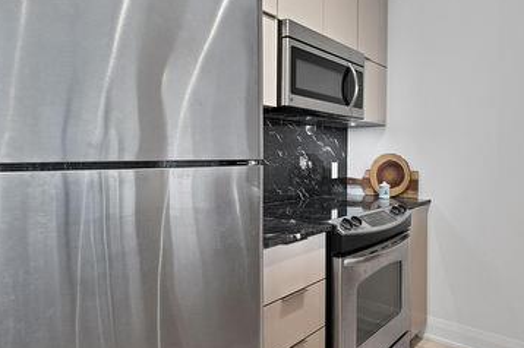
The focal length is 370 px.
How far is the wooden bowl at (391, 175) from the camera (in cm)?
268.8
